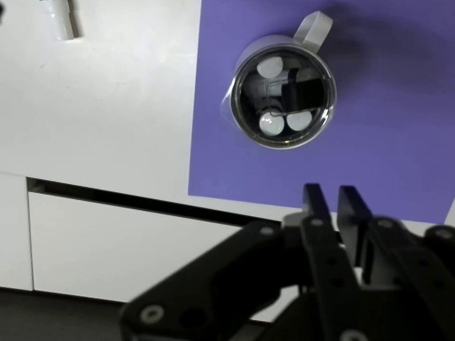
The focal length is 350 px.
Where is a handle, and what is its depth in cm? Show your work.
Pixel: (314, 31)
Edges: (304, 46), (323, 13)
Span in the image = sqrt((323 - 304)^2 + (46 - 13)^2) = 38 px
Real span ≈ 2.9 cm
Depth = focal length * real span / span in the image = 350 * 2.9 / 38 = 26.7 cm
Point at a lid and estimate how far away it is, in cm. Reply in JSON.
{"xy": [266, 92], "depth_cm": 29.3}
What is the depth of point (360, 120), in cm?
39.5
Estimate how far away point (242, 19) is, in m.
0.347
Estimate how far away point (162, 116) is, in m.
0.387
